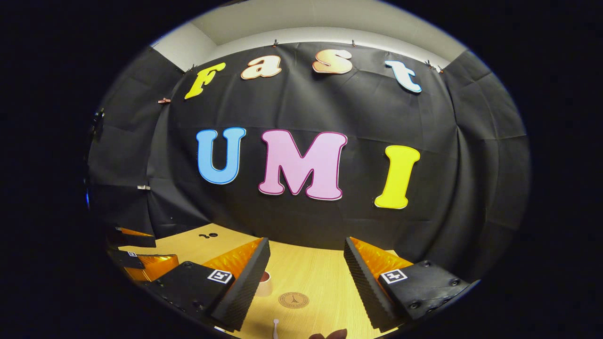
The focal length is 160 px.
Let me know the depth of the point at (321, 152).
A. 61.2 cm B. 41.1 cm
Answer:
A
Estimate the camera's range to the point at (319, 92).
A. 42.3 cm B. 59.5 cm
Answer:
B
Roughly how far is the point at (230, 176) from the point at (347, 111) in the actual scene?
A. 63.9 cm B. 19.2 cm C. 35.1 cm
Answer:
A
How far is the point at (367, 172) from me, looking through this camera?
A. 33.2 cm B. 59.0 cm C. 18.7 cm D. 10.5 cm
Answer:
B
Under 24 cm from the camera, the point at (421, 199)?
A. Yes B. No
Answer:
B
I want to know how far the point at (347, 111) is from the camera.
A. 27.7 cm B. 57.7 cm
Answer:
B
